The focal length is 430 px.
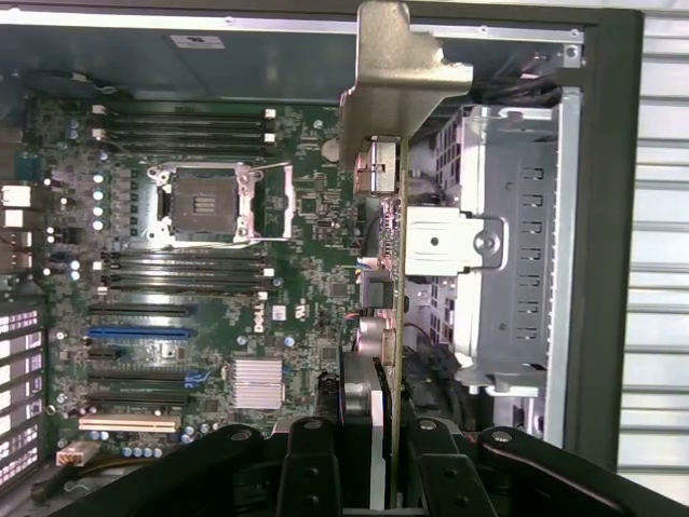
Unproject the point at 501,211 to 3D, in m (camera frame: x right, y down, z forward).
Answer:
(0.111, -0.034, 0.301)

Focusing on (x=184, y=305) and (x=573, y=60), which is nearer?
(x=573, y=60)

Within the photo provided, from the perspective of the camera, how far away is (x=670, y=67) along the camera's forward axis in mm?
360

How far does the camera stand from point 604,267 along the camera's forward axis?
0.23 meters

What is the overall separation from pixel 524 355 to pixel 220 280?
25.6 centimetres

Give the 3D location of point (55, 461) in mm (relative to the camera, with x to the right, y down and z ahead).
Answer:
(-263, 185, 380)

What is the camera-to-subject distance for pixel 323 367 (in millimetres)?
384

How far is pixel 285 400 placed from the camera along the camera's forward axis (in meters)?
0.38

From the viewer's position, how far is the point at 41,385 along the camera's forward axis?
37.7 cm

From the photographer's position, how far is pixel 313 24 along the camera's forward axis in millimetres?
232

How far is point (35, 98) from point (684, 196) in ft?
1.86

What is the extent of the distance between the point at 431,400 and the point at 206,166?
27.0 centimetres

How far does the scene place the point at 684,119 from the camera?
1.178 feet

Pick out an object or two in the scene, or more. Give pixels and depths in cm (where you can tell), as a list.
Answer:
- gpu (390, 325)
- metal drive cage (508, 236): 30.2 cm
- motherboard (216, 270): 37.9 cm

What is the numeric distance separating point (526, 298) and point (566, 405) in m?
0.08

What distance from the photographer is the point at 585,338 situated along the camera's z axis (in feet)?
0.78

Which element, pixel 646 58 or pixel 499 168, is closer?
pixel 499 168

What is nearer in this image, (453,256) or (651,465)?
(453,256)
